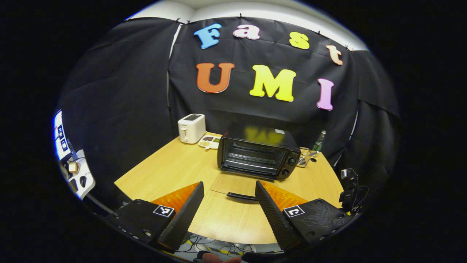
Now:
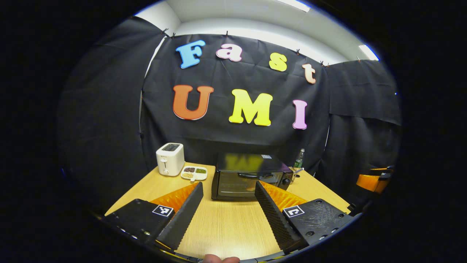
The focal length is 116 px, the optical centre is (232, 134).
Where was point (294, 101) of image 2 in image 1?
[319, 80]
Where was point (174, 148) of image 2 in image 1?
[196, 118]
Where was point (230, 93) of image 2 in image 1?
[251, 68]
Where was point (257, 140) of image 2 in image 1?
[278, 115]
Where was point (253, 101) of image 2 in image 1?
[275, 76]
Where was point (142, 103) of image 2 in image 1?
[168, 81]
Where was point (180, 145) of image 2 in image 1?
[201, 115]
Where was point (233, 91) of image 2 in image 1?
[254, 66]
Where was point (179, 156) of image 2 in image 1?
[199, 125]
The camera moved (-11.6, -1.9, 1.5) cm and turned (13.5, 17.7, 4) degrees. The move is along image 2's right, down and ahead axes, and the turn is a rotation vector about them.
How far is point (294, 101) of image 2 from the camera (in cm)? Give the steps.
In image 1: (319, 80)
Lens distortion: too large to triangulate
Depth ≈ 84.0 cm
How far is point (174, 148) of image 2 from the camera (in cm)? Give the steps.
In image 1: (196, 118)
Lens distortion: too large to triangulate
Depth ≈ 56.6 cm
